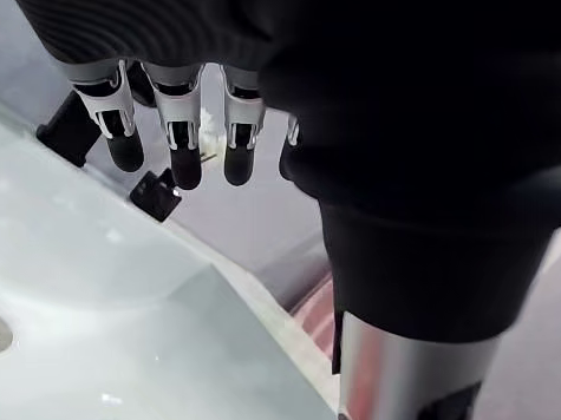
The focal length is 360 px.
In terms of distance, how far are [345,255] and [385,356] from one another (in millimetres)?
20

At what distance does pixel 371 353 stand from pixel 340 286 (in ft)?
0.04

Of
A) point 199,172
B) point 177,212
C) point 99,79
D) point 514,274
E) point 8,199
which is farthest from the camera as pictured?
point 177,212

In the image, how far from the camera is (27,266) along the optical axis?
0.30 meters

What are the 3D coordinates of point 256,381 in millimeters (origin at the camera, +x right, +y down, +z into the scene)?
(-23, 164, 331)

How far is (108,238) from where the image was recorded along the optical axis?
1.131 feet

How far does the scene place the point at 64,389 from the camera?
0.25 meters

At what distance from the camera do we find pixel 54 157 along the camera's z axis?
301 mm

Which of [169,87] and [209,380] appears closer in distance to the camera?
[169,87]

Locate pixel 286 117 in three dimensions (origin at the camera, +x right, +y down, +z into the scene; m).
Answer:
(0.007, -0.139, 0.549)

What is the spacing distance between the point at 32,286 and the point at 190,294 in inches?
6.43

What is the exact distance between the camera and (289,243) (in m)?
0.67

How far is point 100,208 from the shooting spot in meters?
0.33

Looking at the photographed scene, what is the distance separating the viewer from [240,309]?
0.41 meters

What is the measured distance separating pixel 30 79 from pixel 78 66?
13.39 inches

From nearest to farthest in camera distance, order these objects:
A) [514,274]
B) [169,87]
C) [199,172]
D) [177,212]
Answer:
[514,274] → [169,87] → [199,172] → [177,212]

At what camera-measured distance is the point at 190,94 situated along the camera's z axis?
0.17 metres

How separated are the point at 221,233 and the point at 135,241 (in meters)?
0.22

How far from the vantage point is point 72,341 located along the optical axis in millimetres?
299

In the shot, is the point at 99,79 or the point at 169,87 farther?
the point at 169,87

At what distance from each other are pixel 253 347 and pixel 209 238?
0.764 ft

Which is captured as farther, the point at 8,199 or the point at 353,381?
the point at 8,199

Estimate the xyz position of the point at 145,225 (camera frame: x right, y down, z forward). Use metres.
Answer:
(-0.142, 0.017, 0.367)
